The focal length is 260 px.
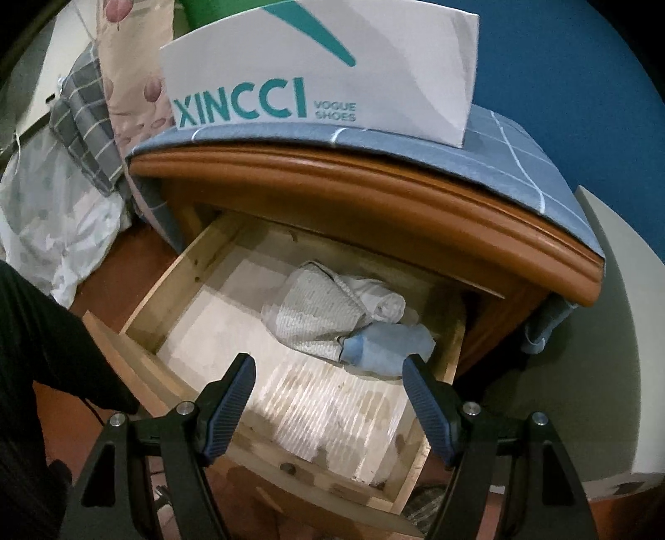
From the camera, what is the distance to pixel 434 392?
0.269 ft

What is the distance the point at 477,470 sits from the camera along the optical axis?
0.152 feet

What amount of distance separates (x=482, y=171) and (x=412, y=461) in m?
0.219

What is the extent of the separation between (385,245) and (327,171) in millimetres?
78

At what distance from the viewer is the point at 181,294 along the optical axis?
322 millimetres

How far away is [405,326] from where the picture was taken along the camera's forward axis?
10.37 inches

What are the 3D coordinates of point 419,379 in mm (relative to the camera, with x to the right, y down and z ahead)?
(36, 37, 93)

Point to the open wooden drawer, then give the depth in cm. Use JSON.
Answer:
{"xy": [166, 287], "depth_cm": 29.4}

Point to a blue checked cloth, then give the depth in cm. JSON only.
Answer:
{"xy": [515, 154], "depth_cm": 16.3}

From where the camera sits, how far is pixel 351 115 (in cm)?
16.2

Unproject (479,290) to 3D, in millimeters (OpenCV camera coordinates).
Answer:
(124, 3, 183)

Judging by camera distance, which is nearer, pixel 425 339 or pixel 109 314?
pixel 425 339

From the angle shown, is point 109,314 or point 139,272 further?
point 139,272

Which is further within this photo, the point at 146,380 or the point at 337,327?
the point at 337,327

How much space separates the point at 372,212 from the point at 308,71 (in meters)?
0.125

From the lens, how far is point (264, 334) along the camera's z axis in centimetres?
31.5

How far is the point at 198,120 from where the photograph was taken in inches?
7.82

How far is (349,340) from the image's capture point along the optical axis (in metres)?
0.252

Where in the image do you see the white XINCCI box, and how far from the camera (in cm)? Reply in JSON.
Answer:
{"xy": [320, 75], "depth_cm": 14.0}

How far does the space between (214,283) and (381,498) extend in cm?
35.3
